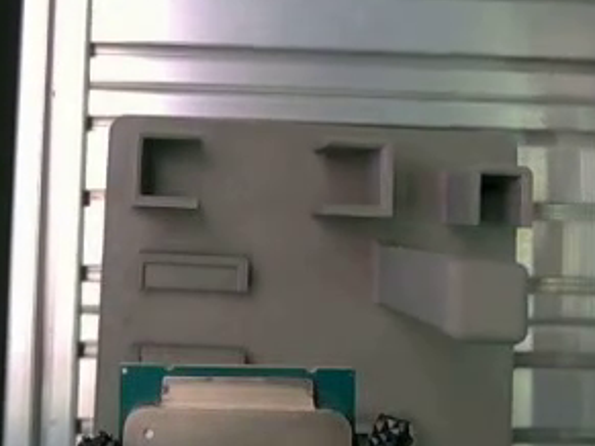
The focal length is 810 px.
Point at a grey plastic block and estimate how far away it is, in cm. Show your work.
Location: (471, 301)
Edge pixels: (444, 332), (455, 257)
Apparent size = sqrt((455 - 444)^2 + (332 - 257)^2) = 76 px
Physical size: about 2.7 cm
Distance from the camera = focal length * physical size / apparent size = 810 * 2.7 / 76 = 28.8 cm
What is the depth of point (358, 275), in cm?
42.4
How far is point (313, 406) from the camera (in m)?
0.16
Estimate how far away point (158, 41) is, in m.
0.44
